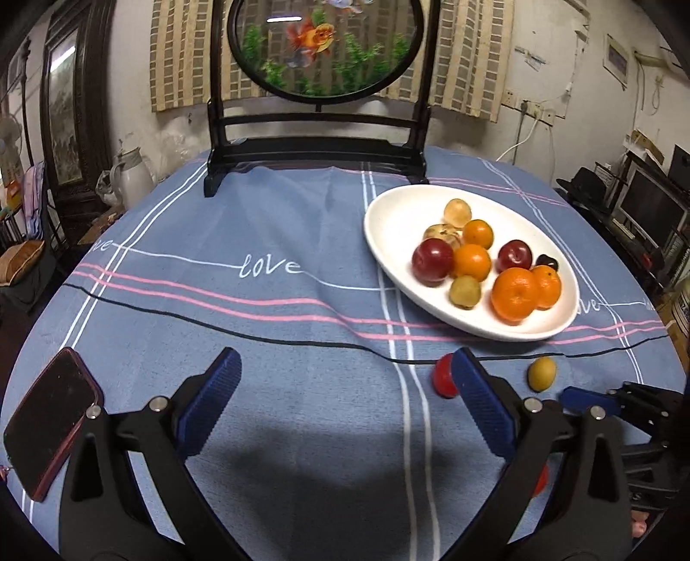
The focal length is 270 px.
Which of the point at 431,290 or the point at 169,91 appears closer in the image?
the point at 431,290

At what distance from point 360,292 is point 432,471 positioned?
0.156m

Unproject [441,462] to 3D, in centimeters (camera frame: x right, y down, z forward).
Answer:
(6.0, 11.6, 12.5)

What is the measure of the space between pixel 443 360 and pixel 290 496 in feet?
0.426

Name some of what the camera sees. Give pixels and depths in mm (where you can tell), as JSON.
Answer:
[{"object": "phone", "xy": [51, 423]}, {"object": "white plate", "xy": [388, 225], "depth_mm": 286}, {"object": "red tomato", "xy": [443, 380], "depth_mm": 155}, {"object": "black stand", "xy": [316, 150], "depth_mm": 403}, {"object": "black cable", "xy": [258, 338]}, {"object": "yellow fruit", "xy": [542, 373], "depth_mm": 151}]

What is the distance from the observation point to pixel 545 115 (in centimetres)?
80.0

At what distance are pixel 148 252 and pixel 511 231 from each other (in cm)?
45.3

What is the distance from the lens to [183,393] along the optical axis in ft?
0.234

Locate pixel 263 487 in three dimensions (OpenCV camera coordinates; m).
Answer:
(-0.046, 0.120, 0.107)

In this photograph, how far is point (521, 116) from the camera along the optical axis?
834 mm

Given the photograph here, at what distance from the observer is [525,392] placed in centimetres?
15.9

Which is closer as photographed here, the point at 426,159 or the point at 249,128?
the point at 426,159

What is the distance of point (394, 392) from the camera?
0.156 m

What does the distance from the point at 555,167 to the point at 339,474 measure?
150.7cm

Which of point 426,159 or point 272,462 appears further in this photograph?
point 426,159

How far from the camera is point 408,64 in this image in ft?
1.001

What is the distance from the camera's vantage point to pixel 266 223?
11.46 inches

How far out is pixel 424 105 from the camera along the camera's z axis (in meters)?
0.351
